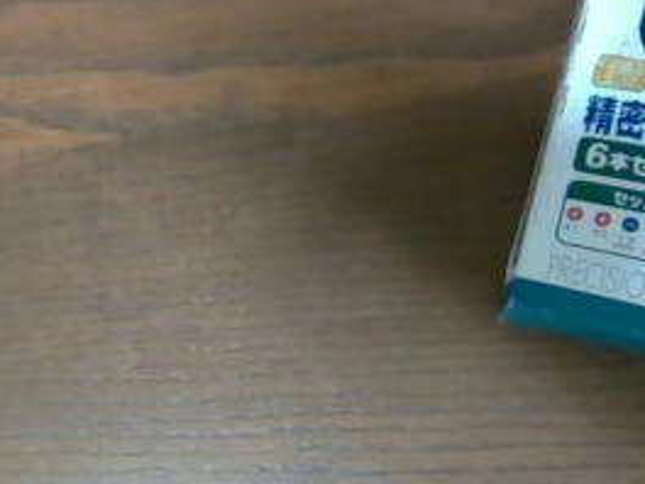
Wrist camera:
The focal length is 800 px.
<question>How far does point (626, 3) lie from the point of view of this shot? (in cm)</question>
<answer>approx. 22.2 cm</answer>
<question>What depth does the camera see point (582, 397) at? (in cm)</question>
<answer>approx. 22.4 cm</answer>
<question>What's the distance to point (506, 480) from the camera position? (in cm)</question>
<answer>approx. 22.0 cm</answer>
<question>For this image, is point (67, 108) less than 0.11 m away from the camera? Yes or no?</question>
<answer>no</answer>
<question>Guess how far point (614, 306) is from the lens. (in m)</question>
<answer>approx. 0.207 m</answer>
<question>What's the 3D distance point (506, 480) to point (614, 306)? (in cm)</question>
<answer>approx. 5.4 cm</answer>
